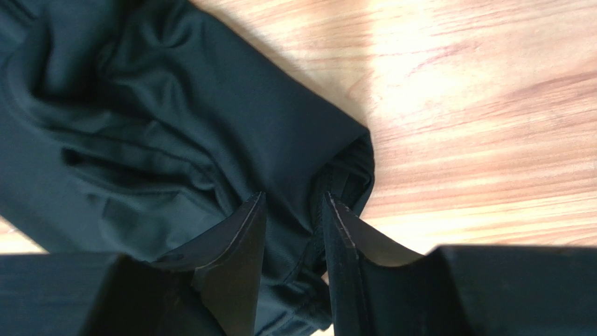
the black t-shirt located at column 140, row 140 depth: 0.170 m.
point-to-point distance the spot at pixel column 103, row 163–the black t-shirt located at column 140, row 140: 0.032 m.
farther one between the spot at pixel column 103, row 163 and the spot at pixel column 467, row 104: The spot at pixel column 103, row 163.
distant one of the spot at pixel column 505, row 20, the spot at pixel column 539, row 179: The spot at pixel column 539, row 179.
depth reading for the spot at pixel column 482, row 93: 0.135 m.
